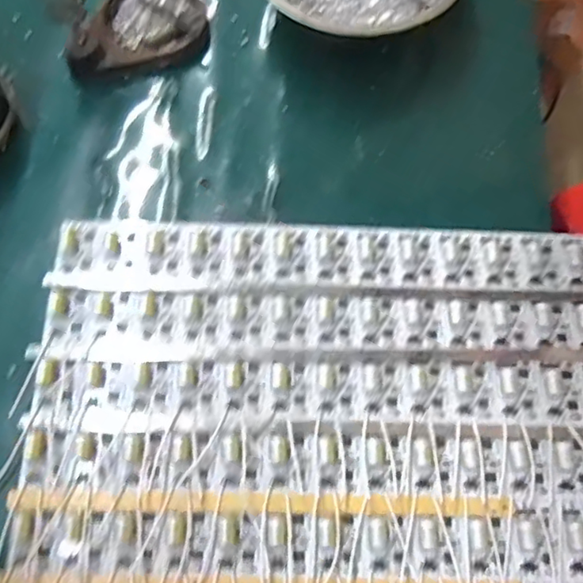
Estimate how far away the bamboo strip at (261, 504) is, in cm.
27.0
